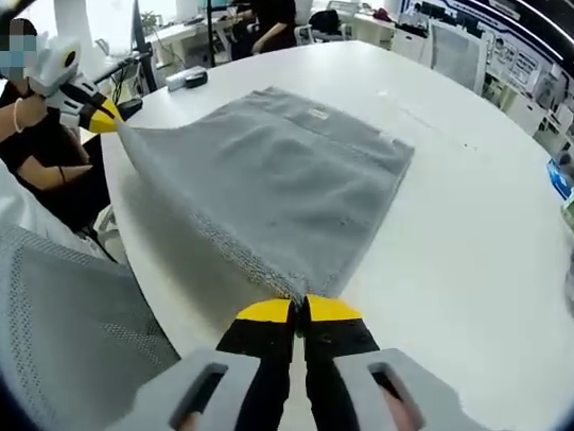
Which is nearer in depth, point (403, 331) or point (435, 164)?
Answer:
point (403, 331)
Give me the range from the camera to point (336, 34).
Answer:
approximately 80 inches
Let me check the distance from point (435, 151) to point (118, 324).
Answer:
approximately 21 inches
